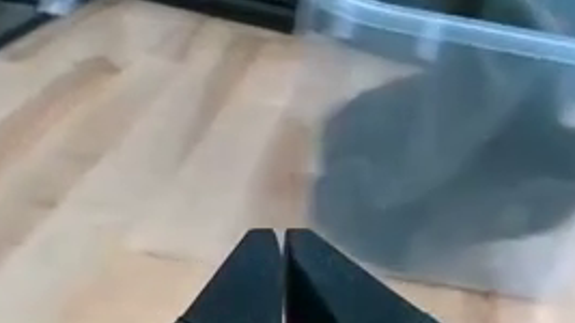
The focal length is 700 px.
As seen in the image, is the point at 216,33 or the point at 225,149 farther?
the point at 216,33

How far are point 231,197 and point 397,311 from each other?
356 mm

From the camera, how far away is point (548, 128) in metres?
0.334

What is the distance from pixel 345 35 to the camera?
1.004 feet

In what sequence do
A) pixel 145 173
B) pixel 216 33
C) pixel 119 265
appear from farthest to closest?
pixel 216 33 → pixel 145 173 → pixel 119 265

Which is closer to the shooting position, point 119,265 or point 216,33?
point 119,265

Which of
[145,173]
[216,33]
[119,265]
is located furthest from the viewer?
[216,33]

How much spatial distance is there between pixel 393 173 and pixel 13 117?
265 millimetres

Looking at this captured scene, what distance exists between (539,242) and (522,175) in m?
0.048

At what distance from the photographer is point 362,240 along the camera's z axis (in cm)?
38.4

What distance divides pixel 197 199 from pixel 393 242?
119 mm

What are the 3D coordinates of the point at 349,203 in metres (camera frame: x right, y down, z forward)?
(0.031, 0.022, 0.370)

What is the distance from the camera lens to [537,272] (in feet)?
1.283

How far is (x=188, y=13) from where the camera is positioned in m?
0.738

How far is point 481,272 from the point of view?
39.1 centimetres

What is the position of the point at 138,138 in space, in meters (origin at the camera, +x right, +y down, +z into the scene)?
(-0.102, -0.015, 0.471)

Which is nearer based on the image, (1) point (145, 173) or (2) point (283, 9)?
(1) point (145, 173)

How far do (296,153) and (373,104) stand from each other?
17.3 cm

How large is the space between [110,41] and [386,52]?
1.237 feet

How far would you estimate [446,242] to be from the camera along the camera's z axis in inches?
14.94

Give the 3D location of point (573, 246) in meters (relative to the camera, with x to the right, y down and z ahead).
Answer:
(0.149, 0.044, 0.380)

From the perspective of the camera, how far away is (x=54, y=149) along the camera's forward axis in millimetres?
437

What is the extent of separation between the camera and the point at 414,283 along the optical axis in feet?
1.287
